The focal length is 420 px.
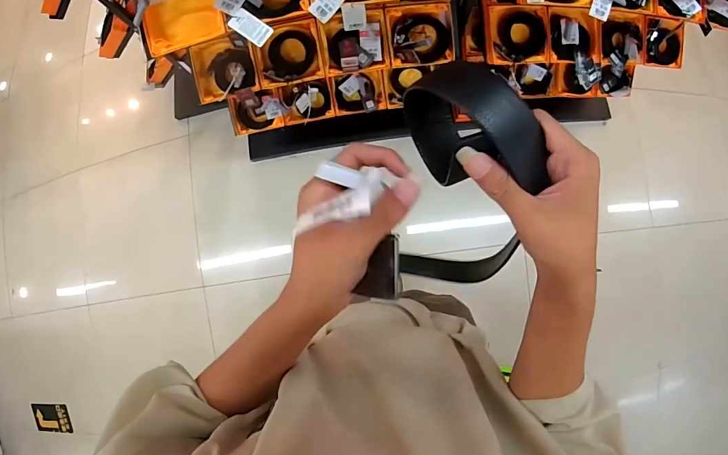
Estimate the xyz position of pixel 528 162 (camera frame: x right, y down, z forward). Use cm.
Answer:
(10.2, -4.3, 25.0)

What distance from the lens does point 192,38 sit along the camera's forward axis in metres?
0.688

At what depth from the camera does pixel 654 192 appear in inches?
58.34

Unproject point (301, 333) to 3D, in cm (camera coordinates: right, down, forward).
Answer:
(-4.9, 8.2, 32.1)

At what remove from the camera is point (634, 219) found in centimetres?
153.1

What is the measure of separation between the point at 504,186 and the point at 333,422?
0.210 meters

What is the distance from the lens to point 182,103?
1546mm

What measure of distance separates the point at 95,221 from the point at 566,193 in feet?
6.203

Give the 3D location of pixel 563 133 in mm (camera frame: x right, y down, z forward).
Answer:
(123, -62, 240)

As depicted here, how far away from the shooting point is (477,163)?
249mm

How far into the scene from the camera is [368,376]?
0.400m

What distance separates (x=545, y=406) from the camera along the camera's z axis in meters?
0.353

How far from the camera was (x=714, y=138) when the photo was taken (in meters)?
1.416

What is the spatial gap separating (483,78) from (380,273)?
147 millimetres

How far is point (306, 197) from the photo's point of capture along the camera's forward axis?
28.9 centimetres
